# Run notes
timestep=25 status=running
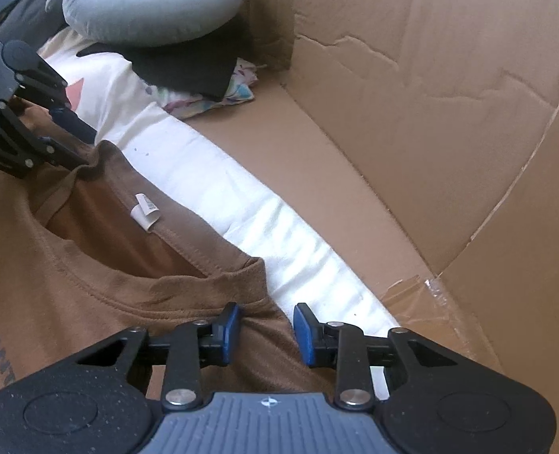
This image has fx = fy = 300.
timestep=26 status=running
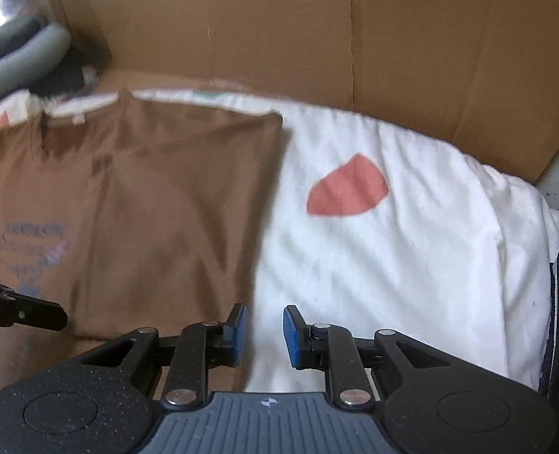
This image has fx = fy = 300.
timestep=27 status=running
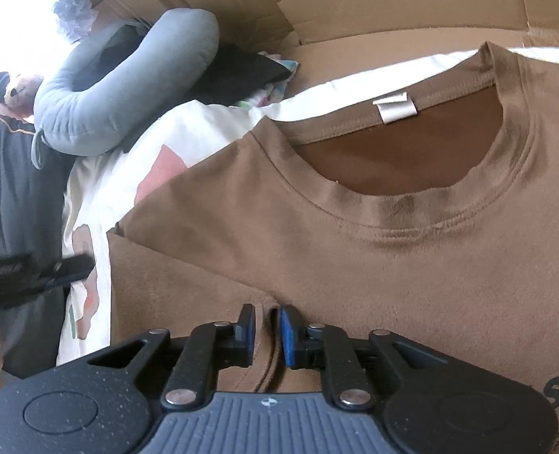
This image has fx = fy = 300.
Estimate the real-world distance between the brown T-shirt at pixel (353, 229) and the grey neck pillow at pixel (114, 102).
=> Straight line: 0.272 m.
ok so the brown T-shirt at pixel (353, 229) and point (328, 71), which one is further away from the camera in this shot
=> Point (328, 71) is deeper.
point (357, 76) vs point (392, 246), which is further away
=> That would be point (357, 76).
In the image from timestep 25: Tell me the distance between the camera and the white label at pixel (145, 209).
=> The white label at pixel (145, 209) sits about 0.162 m away.
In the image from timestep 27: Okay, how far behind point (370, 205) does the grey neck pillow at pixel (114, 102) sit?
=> Roughly 0.101 m.
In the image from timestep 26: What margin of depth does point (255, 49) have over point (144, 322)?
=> Point (255, 49) is 0.144 m farther back.
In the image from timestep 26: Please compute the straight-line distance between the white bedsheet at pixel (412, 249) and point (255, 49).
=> roughly 0.290 m
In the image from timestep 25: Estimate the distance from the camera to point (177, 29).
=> 0.274 m or so.
